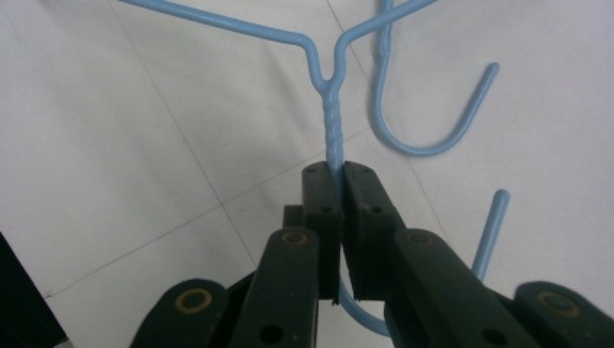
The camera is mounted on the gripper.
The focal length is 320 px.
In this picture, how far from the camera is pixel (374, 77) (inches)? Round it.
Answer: about 6 inches
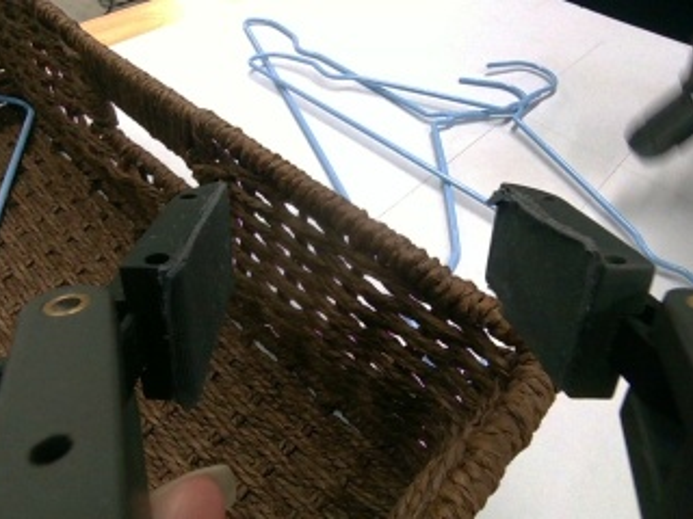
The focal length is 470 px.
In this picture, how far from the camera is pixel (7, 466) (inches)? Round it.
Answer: about 2 inches
